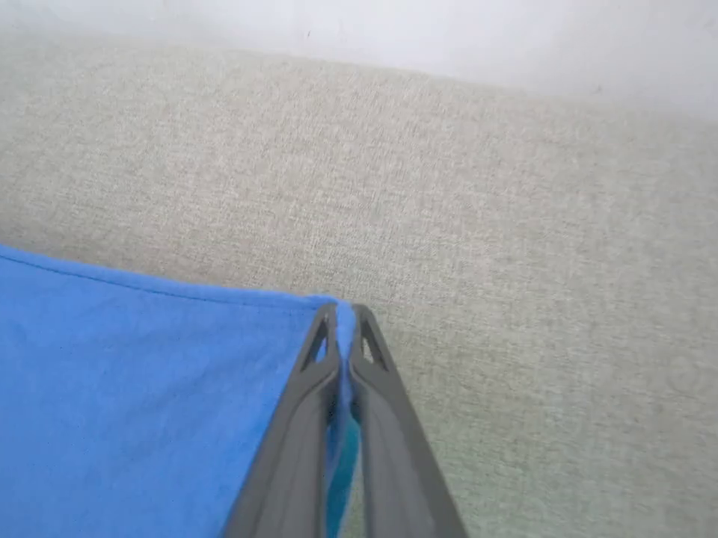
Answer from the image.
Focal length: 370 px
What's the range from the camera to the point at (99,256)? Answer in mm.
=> About 174 millimeters.
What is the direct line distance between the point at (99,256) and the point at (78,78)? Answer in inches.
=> About 6.2 inches.
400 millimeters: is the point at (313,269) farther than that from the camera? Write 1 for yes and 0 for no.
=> 0
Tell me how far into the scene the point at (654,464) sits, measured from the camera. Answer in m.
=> About 0.141 meters.
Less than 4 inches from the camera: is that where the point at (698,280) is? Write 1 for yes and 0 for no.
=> 0
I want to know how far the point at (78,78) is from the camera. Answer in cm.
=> About 24.0 centimeters.
